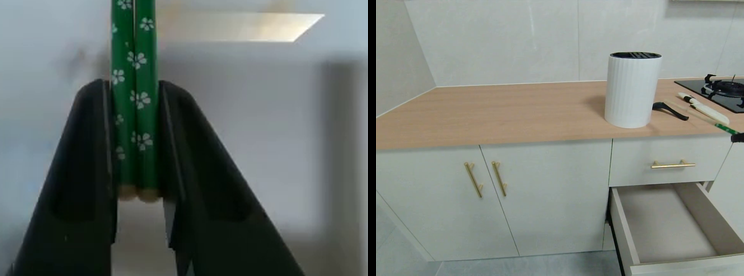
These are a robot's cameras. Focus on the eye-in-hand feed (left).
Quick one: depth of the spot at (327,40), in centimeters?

47.0 cm

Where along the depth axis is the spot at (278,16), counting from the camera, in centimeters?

42.9 cm

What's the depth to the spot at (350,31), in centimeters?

44.6 cm

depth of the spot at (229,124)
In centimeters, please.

63.7 cm

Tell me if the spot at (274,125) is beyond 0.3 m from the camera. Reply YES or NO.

YES

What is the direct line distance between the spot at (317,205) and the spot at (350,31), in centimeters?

24.8 cm

